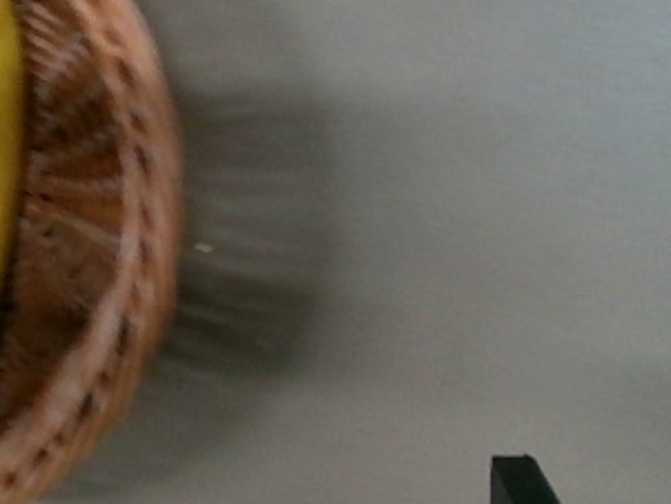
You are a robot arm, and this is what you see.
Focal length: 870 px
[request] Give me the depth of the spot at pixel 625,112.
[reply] Around 29.1 cm
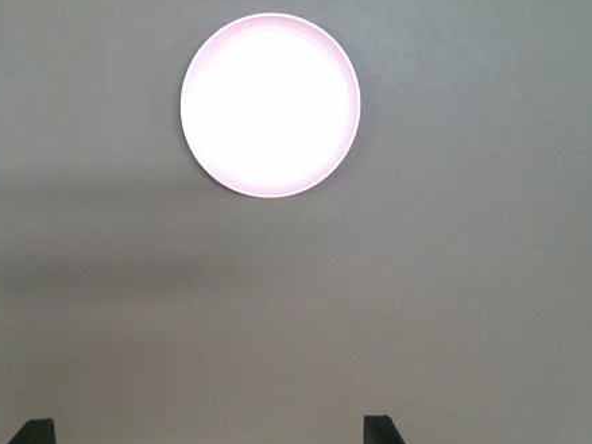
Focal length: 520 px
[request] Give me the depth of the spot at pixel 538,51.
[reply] Around 61.1 cm
